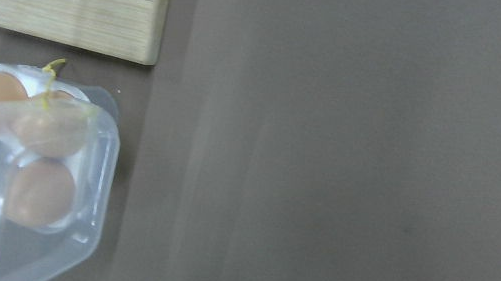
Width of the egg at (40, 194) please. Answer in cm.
About 3.9 cm
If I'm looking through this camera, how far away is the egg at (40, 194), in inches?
About 10.5 in
